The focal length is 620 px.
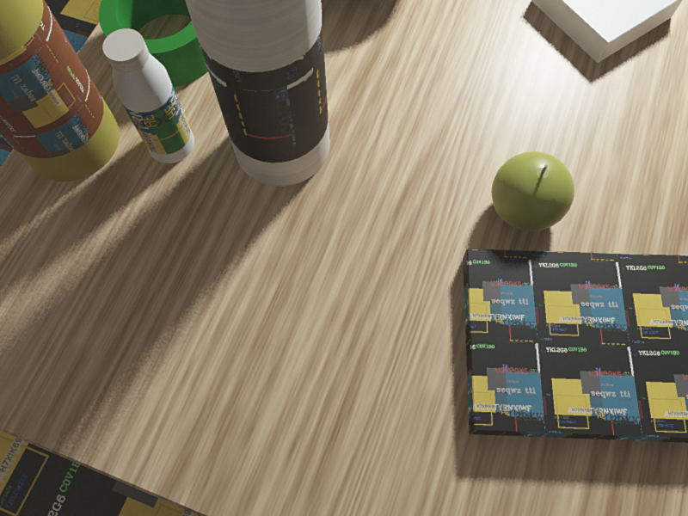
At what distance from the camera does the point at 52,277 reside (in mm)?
527

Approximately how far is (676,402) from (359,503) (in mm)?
245

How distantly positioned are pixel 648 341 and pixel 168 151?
428mm

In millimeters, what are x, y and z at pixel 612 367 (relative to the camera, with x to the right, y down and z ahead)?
(203, 83, 469)

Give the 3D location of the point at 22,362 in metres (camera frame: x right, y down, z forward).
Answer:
(-0.258, 0.084, 0.499)

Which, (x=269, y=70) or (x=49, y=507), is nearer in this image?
(x=269, y=70)

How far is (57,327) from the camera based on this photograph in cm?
51.0

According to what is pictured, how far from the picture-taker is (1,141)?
1585 mm

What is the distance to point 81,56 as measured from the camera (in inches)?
24.33

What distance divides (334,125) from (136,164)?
0.186m

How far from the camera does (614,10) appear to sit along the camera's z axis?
1.948 feet

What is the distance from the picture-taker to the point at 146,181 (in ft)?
1.843

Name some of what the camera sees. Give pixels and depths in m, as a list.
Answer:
- bottle (148, 96): 0.484 m

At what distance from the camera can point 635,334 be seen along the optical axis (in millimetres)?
479

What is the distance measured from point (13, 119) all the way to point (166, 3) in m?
0.223

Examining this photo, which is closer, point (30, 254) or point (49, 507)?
point (30, 254)

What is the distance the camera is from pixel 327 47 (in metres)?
0.618

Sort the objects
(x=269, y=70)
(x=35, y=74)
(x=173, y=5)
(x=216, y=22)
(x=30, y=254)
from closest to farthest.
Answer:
1. (x=216, y=22)
2. (x=269, y=70)
3. (x=35, y=74)
4. (x=30, y=254)
5. (x=173, y=5)
